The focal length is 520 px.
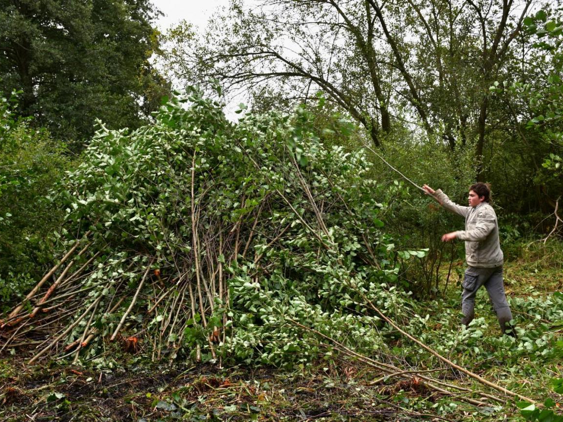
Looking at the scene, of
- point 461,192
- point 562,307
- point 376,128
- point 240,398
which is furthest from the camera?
point 376,128

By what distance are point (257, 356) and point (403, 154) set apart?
5.46 m

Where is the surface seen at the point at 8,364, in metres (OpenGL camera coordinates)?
(-2.25, -1.27, -4.23)

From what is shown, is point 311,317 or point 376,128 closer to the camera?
point 311,317

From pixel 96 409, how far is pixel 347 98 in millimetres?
10579

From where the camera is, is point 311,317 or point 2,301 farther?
point 2,301

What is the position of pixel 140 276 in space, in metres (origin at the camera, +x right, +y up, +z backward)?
(-1.39, -0.64, -5.05)

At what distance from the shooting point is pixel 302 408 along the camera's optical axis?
3.42 meters

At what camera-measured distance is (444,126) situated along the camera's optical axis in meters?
10.4

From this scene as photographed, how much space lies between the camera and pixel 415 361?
4.11 metres

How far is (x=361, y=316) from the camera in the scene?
473 cm

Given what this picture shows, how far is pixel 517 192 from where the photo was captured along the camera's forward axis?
11.3 metres

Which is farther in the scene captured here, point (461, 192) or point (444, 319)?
point (461, 192)

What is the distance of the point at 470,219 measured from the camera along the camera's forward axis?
5015mm

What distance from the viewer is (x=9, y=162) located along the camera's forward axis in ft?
17.5

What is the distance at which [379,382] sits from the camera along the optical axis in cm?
380

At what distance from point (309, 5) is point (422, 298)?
8865 millimetres

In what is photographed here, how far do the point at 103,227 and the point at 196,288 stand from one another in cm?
127

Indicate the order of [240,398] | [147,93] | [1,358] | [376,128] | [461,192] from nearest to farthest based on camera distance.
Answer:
1. [240,398]
2. [1,358]
3. [461,192]
4. [376,128]
5. [147,93]

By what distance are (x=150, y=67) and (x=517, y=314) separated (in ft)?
81.5

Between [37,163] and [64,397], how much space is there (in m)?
3.37

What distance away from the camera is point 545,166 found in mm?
4849

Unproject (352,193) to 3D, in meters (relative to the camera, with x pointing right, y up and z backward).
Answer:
(0.78, 0.19, -5.70)
